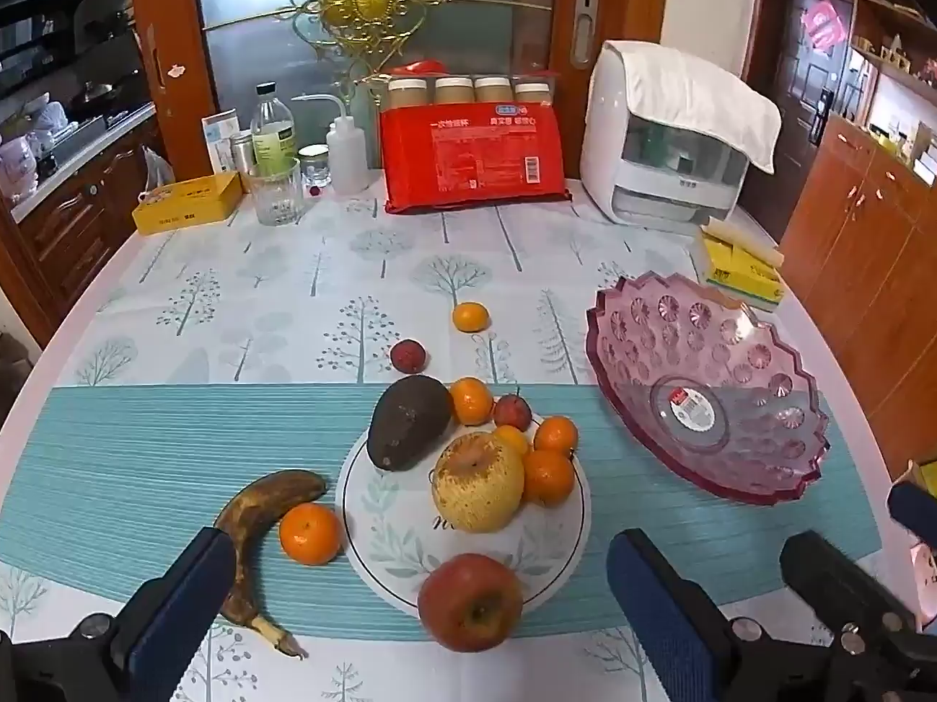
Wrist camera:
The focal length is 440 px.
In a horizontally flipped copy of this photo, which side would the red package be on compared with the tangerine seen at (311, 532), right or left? Left.
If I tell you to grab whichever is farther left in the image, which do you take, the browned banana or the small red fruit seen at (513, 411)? The browned banana.
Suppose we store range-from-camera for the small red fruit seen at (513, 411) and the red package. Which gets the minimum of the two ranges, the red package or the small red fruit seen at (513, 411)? The small red fruit.
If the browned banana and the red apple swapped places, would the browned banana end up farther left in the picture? No.
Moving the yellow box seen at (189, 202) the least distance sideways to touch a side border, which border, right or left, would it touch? Left.
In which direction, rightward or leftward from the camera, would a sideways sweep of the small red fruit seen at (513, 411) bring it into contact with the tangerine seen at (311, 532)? Leftward.
